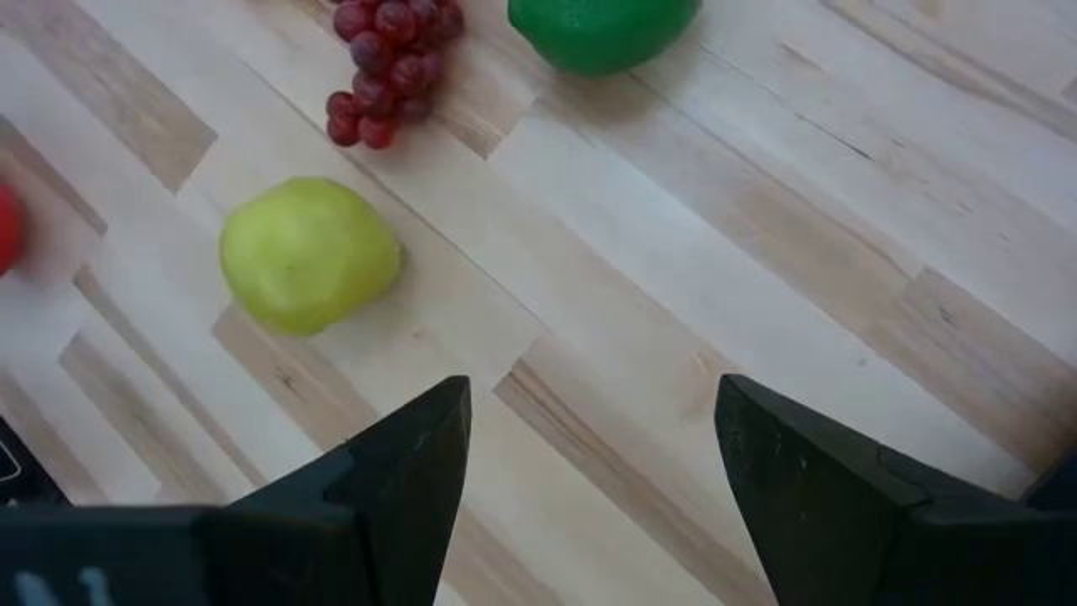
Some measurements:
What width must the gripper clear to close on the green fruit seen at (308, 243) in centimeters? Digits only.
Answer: 7.3
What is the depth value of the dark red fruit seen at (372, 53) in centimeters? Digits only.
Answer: 25.2
